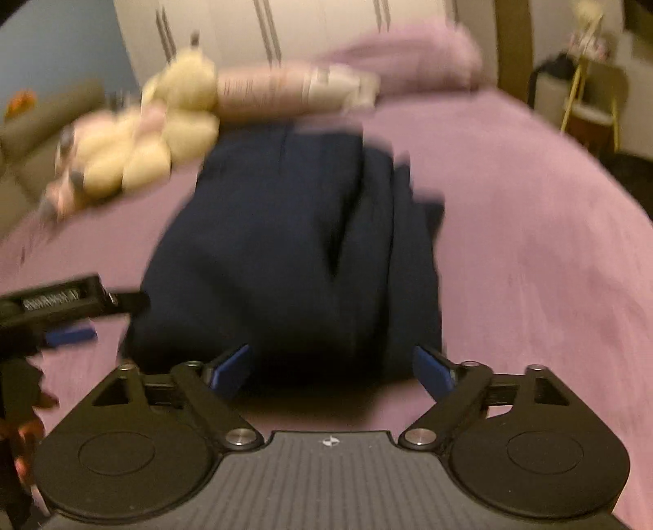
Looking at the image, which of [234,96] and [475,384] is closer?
[475,384]

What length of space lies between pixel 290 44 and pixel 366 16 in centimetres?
57.0

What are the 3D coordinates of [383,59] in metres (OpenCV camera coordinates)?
(0.151, -0.611, 0.699)

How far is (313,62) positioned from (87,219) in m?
0.806

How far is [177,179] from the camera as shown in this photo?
2.048ft

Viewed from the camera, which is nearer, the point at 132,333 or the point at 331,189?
the point at 132,333

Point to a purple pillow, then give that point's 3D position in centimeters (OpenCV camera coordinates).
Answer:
[416, 56], at (24.1, -61.0, 66.9)

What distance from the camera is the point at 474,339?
207 millimetres

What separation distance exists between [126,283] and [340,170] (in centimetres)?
33.8

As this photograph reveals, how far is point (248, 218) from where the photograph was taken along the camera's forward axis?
196 mm

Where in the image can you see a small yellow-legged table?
(591, 97)

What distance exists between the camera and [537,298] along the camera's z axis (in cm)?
21.6

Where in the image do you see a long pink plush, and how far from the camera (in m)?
(294, 89), 0.668 m

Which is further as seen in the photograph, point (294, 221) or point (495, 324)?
point (495, 324)

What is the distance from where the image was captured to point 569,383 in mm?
156

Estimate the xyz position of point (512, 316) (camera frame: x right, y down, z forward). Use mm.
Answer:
(147, 34, 212)

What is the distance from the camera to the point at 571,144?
418 millimetres

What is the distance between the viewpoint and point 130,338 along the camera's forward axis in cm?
17.3

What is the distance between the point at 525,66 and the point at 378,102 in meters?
2.872

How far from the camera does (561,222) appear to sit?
273mm
